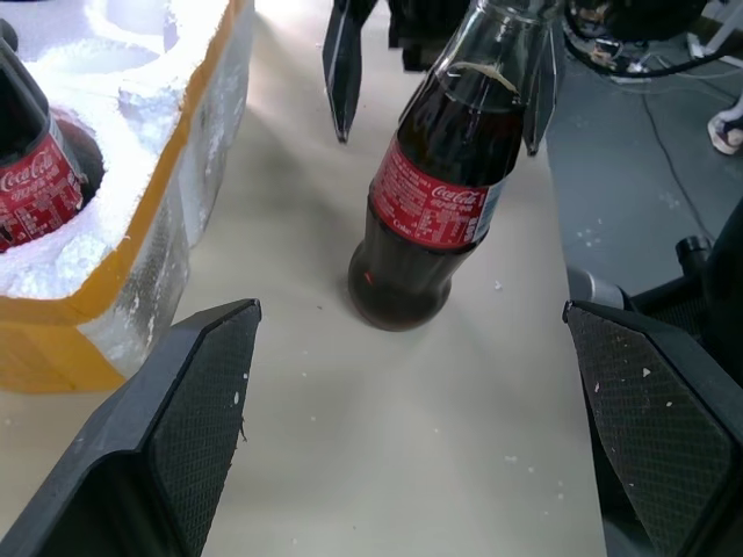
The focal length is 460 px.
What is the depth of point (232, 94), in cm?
26.1
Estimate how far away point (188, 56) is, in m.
0.188
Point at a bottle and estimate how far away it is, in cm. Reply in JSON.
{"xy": [437, 185], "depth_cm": 17.0}
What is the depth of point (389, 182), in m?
0.182
